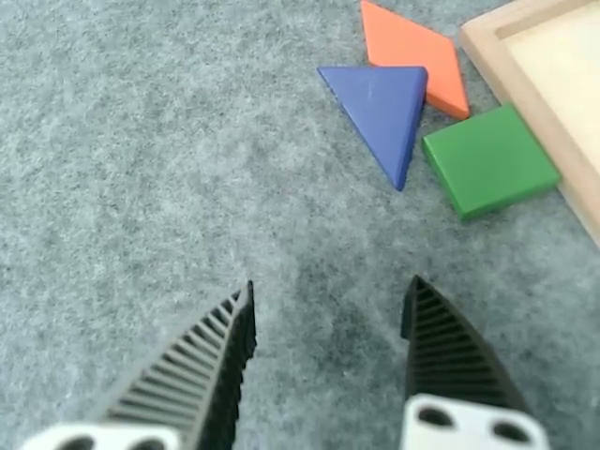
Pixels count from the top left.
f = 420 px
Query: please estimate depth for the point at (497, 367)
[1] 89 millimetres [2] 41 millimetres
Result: 1
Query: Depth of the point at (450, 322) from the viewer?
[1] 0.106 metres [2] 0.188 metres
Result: 1
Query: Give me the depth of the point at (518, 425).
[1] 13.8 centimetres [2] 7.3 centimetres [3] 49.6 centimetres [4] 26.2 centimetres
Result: 2
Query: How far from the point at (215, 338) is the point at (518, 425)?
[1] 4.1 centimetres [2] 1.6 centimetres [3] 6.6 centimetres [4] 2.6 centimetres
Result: 3
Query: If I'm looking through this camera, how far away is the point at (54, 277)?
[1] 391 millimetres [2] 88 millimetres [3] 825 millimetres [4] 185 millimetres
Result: 4
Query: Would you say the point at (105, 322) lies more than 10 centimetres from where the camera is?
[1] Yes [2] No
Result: 1
